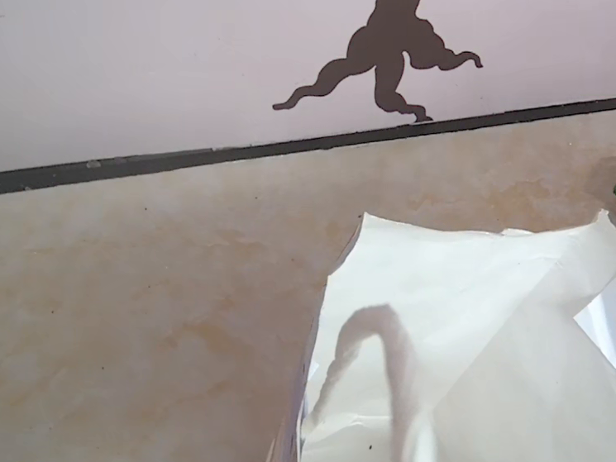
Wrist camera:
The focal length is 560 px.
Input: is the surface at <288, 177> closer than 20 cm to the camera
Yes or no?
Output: no
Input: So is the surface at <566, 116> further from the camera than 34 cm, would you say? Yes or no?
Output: yes
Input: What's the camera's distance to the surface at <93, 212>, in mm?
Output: 548 mm.
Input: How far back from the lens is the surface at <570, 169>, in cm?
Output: About 61.2 cm from the camera.
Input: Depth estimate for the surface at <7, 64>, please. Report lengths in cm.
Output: Around 52.0 cm.
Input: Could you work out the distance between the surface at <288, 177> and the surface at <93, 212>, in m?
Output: About 0.187 m, straight-line.
